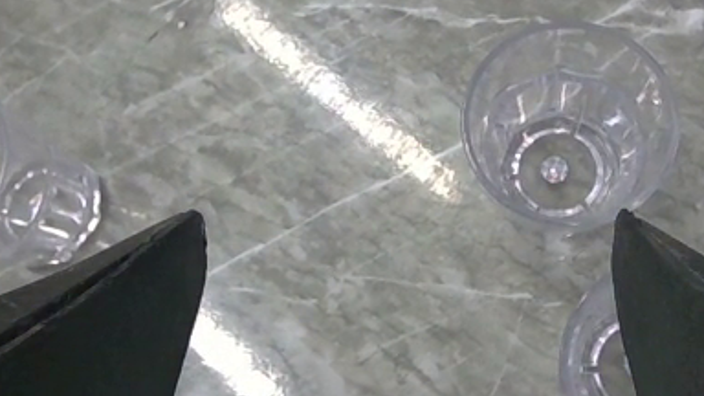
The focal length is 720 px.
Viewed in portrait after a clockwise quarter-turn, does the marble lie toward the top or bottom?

top

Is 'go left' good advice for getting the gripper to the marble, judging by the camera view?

yes

